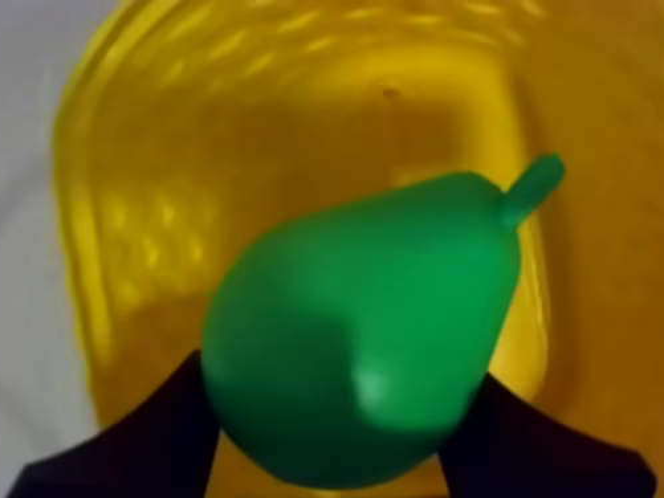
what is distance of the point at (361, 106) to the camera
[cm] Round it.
I'd say 23 centimetres.
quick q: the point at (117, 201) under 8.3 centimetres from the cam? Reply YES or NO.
NO.
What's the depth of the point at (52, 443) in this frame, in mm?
Depth: 295 millimetres.
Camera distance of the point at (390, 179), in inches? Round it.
I'd say 9 inches.
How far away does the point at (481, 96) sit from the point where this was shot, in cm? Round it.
Depth: 22 centimetres.
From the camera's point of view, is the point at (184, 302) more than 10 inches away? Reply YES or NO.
NO.
